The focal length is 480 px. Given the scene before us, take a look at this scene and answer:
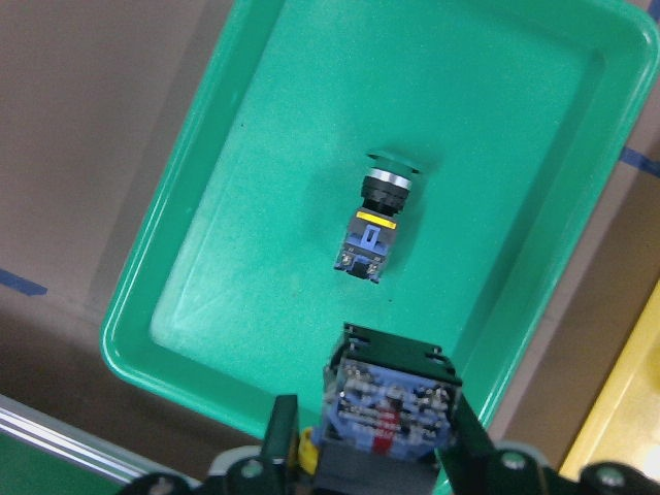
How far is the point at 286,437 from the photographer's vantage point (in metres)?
0.128

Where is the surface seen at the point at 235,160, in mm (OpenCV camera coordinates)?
(-64, -58, 317)

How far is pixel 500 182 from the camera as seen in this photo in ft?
1.034

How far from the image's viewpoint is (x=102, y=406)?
0.334m

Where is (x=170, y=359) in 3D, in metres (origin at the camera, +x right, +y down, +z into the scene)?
(-0.109, 0.075, 0.323)

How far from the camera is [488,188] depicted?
1.035 ft

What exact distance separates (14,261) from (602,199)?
0.398 metres

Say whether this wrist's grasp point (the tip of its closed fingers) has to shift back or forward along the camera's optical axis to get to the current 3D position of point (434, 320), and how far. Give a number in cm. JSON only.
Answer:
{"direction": "forward", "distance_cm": 16.3}

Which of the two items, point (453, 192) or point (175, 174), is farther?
point (453, 192)

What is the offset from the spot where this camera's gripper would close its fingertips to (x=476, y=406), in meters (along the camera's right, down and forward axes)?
(0.081, 0.045, 0.148)

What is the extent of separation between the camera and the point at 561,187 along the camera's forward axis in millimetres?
307

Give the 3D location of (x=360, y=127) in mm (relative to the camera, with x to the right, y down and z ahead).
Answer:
(19, -79, 314)

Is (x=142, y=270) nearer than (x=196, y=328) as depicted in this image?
Yes

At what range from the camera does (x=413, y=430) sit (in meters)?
0.137

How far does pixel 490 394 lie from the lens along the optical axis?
303 millimetres

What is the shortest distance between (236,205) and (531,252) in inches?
7.68

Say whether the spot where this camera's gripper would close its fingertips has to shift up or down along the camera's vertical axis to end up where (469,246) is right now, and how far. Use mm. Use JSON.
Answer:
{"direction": "up", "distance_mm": 58}

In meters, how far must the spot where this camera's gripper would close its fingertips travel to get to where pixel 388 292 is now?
0.167

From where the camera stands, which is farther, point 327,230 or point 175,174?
point 327,230

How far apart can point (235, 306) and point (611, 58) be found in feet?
0.956

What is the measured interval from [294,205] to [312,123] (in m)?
0.055

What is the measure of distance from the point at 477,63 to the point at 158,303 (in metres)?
0.264

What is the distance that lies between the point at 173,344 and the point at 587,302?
0.921ft

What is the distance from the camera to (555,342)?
0.324 metres

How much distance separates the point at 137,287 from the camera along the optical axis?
306 millimetres
